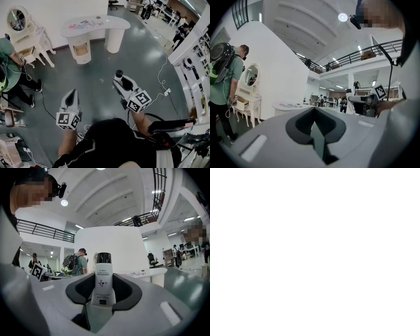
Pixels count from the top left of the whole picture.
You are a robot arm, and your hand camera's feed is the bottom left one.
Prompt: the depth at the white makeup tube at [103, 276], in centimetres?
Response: 8.9 cm

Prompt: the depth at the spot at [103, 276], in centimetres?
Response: 8.8 cm

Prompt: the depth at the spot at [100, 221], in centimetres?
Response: 562.4 cm

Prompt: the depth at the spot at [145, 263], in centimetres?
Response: 111.5 cm

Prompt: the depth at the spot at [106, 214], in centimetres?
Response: 477.8 cm

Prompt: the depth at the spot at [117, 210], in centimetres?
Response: 418.6 cm

